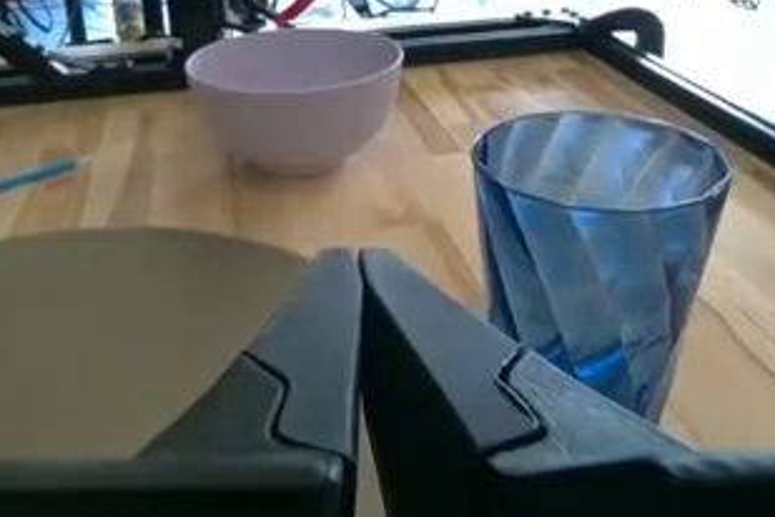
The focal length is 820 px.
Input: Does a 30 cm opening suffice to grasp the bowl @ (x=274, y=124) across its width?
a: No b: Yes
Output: b
